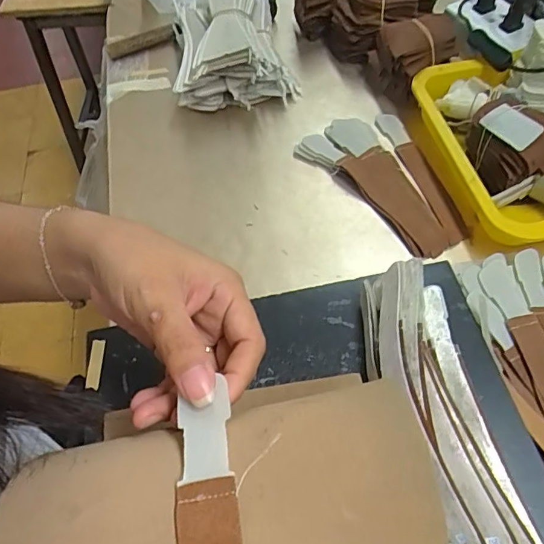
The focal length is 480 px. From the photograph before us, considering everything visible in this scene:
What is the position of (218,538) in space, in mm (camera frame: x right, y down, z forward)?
(-21, 104, 180)

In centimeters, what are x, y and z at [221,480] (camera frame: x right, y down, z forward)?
(-2.1, 8.5, 18.9)

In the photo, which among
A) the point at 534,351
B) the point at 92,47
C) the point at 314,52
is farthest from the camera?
the point at 92,47

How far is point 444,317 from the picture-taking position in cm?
35.8

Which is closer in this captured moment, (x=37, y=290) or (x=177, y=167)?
(x=37, y=290)

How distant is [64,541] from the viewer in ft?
0.607

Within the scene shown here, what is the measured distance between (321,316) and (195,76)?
327 millimetres

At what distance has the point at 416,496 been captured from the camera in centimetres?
18.2

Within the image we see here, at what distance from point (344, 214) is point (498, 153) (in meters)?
0.153

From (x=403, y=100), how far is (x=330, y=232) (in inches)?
8.32

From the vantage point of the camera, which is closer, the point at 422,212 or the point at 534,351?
the point at 534,351

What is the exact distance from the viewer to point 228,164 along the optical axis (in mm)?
552

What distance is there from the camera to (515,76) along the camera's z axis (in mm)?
536

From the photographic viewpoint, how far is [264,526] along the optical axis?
183 mm

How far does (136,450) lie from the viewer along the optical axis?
0.717 ft

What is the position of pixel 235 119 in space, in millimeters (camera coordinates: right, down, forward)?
(-45, -184, 600)

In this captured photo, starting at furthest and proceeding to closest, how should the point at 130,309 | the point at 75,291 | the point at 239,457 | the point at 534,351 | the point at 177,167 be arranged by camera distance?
the point at 177,167 → the point at 534,351 → the point at 75,291 → the point at 130,309 → the point at 239,457

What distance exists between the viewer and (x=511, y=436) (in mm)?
319

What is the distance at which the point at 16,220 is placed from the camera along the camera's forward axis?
0.300 meters

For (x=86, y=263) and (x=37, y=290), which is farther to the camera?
(x=37, y=290)

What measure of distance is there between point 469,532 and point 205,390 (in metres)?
0.184

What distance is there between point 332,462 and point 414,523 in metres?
0.039
